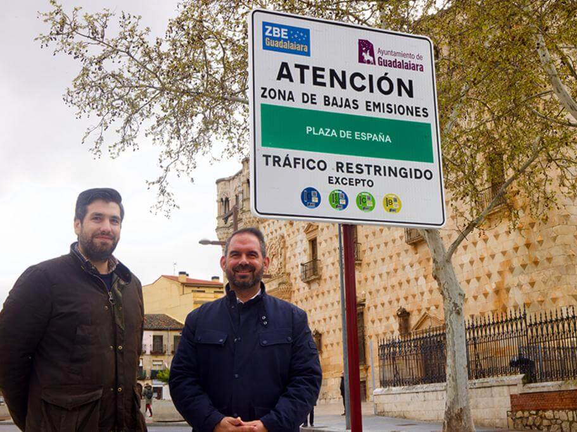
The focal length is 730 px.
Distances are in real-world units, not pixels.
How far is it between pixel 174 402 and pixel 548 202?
645 inches

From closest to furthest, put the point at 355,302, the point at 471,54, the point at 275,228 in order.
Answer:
the point at 355,302
the point at 471,54
the point at 275,228

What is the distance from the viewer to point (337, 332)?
3006 centimetres

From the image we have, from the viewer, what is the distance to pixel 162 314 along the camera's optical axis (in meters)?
68.3

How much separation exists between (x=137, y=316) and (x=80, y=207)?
25.4 inches

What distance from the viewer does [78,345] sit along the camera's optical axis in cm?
349

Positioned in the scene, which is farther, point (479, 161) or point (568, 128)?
point (479, 161)

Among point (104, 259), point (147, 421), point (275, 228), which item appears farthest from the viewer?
point (275, 228)

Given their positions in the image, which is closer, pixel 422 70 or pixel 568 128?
pixel 422 70

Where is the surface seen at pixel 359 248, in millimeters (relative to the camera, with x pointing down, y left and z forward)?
(1304, -2808, 28785)

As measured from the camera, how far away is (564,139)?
13.5 metres

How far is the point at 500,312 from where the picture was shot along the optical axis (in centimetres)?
2112

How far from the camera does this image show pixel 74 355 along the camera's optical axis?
3466 mm

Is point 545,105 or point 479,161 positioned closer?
point 545,105

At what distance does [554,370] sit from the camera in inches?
584

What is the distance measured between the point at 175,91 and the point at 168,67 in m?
0.55

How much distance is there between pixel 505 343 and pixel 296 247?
18500 mm

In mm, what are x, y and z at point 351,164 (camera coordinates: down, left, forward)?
(-221, -270, 3135)

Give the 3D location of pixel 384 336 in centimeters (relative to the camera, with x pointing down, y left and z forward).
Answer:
(442, -352, 2674)

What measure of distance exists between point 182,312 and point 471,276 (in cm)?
5212

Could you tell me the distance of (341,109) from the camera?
3220 mm

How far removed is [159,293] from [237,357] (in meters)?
73.2

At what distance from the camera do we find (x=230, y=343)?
11.7 ft
